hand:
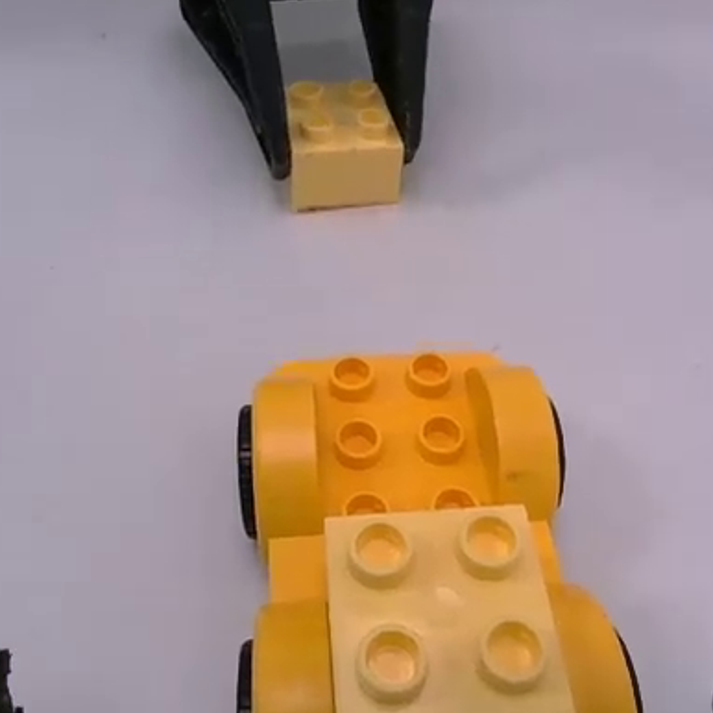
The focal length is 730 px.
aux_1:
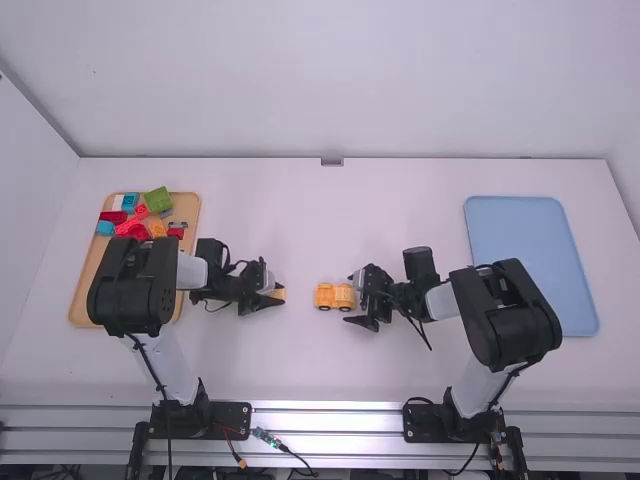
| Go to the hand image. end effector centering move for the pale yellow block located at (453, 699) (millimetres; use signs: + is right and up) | (12, -2) |
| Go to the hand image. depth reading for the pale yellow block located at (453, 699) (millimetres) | 95 |
